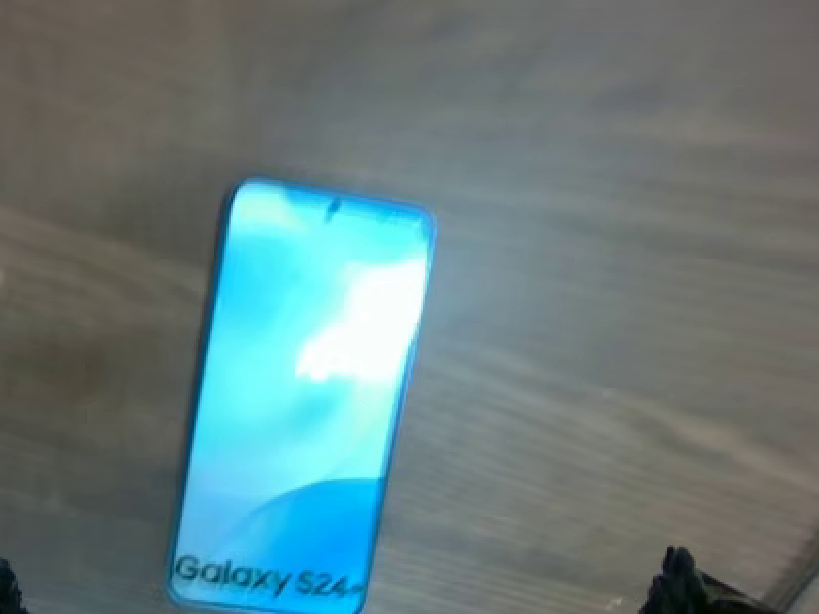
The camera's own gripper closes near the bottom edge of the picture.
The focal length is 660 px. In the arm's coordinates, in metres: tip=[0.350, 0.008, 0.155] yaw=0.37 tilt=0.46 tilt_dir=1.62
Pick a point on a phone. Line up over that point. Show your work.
Phone: at (302, 394)
Going straight down, the gripper lands at: (278, 447)
Error right in the picture ≈ 0.009 m
Error up in the picture ≈ 0.019 m
Picture right, in the arm's axes = (cos(yaw), sin(yaw)) = (cos(0.37), sin(0.37)) = (0.932, 0.362)
Picture up, in the arm's axes = (-sin(yaw), cos(yaw)) = (-0.362, 0.932)
Move = error right × picture right + error up × picture up = 0.009 × (0.932, 0.362) + 0.019 × (-0.362, 0.932) = (0.002, 0.021) m
New position = tip + move = (0.350, 0.008) + (0.002, 0.021) = (0.352, 0.029) m
Length of the move = √(0.002² + 0.021²) = 0.021 m
Lined up to begin with (within 0.02 m)? 0.021 ≥ 0.02, so no
